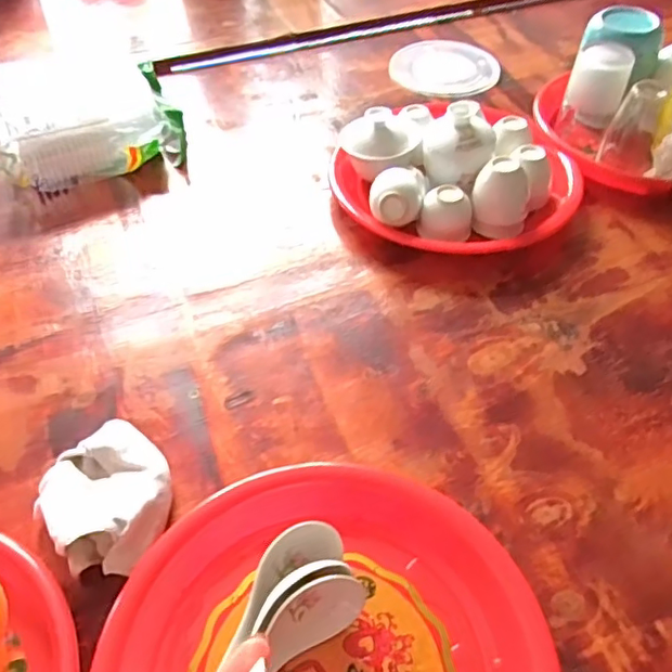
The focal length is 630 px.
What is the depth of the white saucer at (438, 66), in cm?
82.0
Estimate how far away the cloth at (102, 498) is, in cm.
43.1
